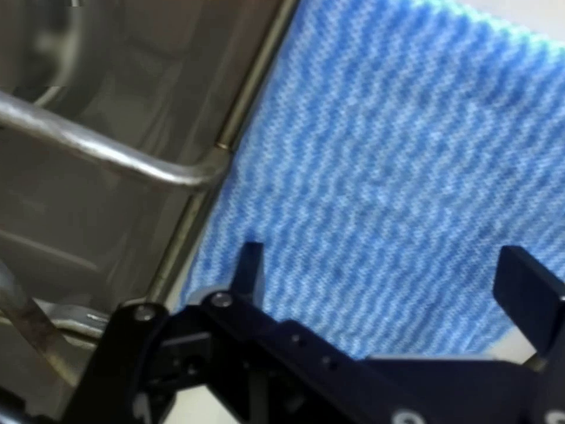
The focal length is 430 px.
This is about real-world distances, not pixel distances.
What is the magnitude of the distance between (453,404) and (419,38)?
3.78 inches

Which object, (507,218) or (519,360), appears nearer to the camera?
(507,218)

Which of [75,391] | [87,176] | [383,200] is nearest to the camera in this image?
[75,391]

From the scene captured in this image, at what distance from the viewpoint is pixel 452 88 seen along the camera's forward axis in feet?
0.428

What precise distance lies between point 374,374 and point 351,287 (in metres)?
0.095

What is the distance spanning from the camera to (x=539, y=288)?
0.421 feet

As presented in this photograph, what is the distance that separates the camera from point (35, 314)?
14.9cm

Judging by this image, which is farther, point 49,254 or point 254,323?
point 49,254

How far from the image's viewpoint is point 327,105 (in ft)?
0.436

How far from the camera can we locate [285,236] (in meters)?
0.159

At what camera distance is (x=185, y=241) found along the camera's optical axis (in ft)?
0.574

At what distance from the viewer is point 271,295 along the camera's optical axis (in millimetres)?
174

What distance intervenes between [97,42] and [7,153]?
64 mm

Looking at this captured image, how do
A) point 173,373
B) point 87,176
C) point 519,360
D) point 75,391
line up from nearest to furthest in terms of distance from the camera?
point 75,391 → point 173,373 → point 87,176 → point 519,360

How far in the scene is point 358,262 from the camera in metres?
0.167

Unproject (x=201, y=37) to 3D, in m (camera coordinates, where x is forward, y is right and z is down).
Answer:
(0.142, -0.026, -0.057)

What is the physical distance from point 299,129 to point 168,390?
8.4cm

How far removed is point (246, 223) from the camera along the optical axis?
15.4 centimetres

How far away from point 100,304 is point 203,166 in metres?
0.114

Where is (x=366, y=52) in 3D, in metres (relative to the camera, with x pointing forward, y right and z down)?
(0.125, 0.024, -0.046)

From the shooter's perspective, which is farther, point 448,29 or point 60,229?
point 60,229

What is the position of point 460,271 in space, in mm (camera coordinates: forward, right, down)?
(170, 71, 24)
